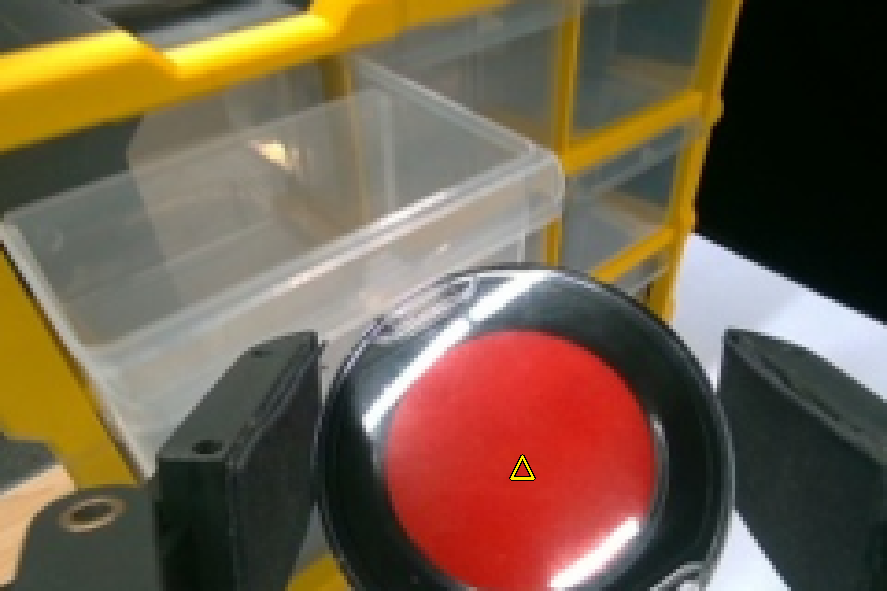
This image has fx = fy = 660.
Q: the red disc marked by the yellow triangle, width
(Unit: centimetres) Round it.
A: About 3 centimetres.
